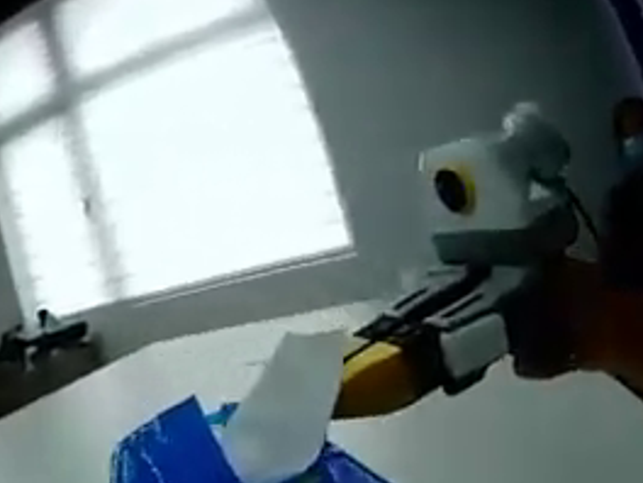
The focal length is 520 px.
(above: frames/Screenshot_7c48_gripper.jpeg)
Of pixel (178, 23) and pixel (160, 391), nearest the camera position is pixel (160, 391).
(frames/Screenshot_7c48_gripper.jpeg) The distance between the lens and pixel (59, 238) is 2.4 metres.
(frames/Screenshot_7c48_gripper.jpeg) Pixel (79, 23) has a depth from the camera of 2.3 metres.
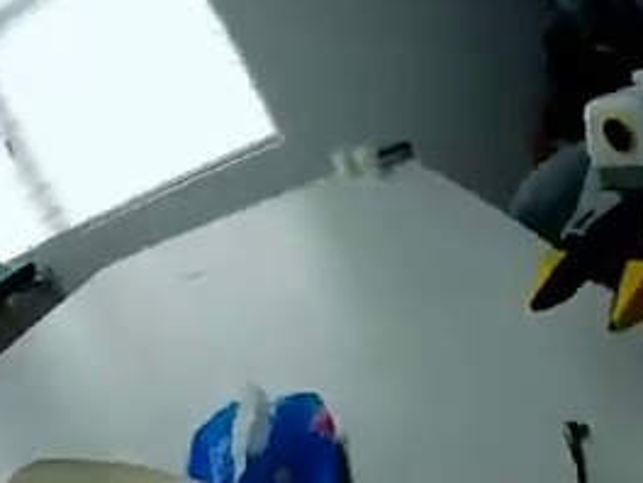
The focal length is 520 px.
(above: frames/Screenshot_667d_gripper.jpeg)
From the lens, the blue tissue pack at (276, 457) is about 0.3 metres away.
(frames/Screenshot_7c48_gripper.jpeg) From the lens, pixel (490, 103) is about 2.1 metres away.
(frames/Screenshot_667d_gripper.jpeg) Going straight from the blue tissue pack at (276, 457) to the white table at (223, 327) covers 0.4 metres.
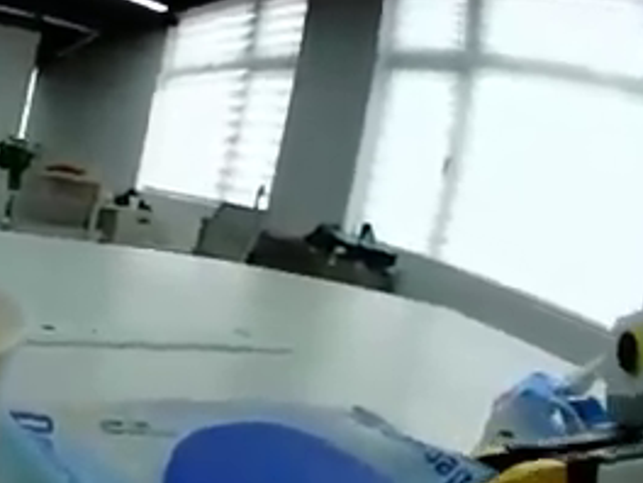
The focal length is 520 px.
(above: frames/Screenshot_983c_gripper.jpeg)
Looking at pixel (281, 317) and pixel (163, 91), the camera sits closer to pixel (281, 317).
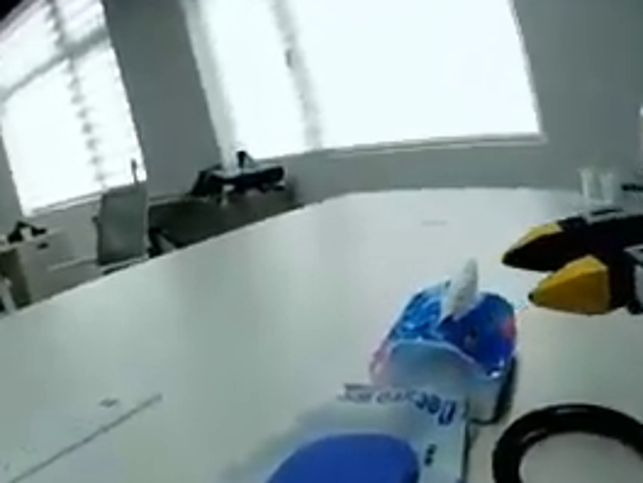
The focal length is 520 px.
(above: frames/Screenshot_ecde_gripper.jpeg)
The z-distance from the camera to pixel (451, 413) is 0.3 metres.
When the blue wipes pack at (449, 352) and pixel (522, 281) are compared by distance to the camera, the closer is the blue wipes pack at (449, 352).
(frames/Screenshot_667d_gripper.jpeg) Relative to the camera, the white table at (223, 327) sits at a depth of 0.7 metres.
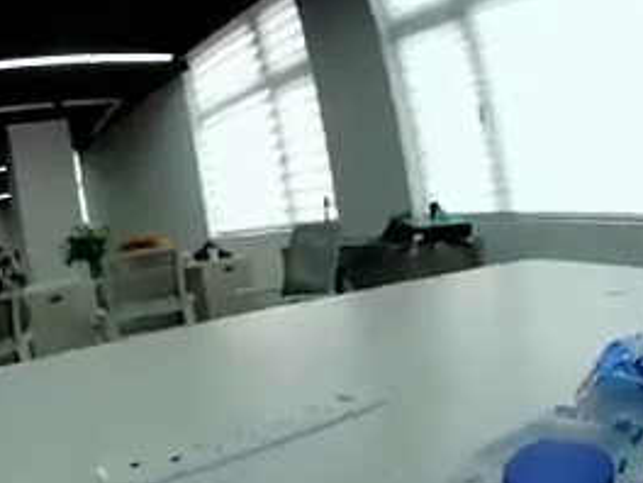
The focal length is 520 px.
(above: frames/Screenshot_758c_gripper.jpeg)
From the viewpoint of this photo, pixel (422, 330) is 0.8 metres away.
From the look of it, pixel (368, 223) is 3.2 metres from the camera.
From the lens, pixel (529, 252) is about 2.4 metres away.
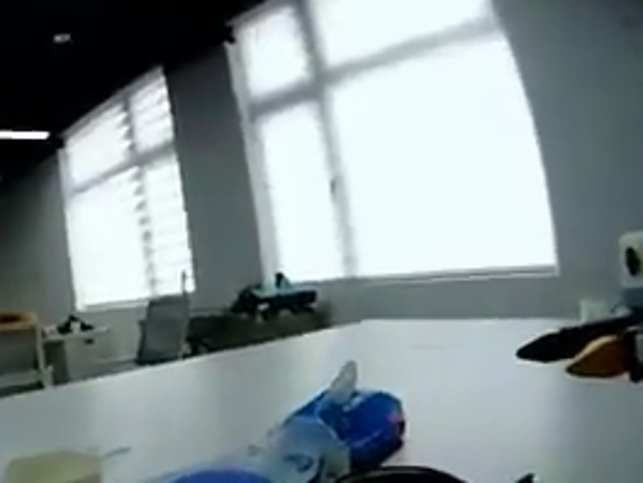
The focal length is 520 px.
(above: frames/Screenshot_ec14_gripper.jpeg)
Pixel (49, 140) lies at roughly 4.5 metres from the camera.
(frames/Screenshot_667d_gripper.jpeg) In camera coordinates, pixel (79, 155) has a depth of 2.2 metres.
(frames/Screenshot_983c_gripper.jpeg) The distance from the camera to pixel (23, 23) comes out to 4.4 metres.
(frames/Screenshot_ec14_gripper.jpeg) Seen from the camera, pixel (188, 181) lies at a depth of 3.4 metres.
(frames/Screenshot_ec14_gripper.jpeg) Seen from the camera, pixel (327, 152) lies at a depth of 2.9 metres.
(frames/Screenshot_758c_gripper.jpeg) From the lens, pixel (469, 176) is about 2.7 metres away.
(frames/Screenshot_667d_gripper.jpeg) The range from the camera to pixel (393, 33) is 2.0 metres.
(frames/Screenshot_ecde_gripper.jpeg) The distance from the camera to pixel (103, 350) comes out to 0.6 metres.
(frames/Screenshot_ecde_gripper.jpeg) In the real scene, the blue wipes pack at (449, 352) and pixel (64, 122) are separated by 3.8 metres, point to point.
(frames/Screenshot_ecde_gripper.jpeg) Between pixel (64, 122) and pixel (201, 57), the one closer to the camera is pixel (201, 57).
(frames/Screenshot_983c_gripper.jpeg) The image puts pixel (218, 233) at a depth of 2.8 metres.
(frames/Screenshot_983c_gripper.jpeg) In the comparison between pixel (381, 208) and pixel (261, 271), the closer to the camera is pixel (261, 271).
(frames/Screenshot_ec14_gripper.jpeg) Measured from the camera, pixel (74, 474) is 0.3 metres away.
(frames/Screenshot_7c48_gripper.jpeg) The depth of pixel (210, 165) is 2.3 metres.
